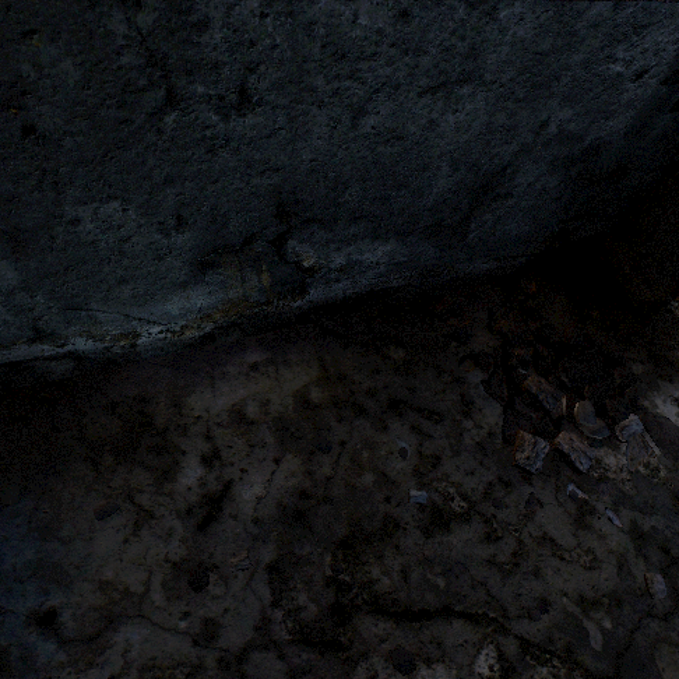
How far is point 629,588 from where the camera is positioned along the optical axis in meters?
3.43

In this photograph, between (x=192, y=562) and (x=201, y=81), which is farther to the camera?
(x=192, y=562)

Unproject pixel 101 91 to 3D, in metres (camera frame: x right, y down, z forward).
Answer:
(-1.09, -1.12, 2.15)

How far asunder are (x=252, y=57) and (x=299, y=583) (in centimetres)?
321

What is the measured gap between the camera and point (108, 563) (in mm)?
2954

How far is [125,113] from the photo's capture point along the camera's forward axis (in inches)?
89.0

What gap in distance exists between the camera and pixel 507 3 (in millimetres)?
2565

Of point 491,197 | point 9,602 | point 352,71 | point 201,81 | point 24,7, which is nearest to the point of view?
point 24,7

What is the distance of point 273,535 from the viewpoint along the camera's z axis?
323cm

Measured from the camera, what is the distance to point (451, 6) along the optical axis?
2.46 m

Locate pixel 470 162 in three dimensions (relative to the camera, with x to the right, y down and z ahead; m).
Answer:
(0.96, -1.28, 3.43)

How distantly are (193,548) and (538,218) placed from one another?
4172 millimetres

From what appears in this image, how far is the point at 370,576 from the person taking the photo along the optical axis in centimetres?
317

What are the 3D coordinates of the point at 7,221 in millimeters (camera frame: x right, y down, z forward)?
(-1780, -619, 2452)

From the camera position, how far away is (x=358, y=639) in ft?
9.62

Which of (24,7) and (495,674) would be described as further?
(495,674)

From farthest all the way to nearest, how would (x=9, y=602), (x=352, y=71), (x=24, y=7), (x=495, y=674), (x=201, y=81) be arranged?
(x=495, y=674) > (x=9, y=602) > (x=352, y=71) > (x=201, y=81) > (x=24, y=7)

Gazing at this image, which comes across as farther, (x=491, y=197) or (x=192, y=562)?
(x=491, y=197)

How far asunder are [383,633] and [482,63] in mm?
3729

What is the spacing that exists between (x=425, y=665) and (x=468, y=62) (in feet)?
12.7

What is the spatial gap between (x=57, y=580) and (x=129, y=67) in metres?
3.07

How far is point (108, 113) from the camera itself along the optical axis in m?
2.23

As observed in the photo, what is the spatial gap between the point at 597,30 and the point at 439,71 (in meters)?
1.07
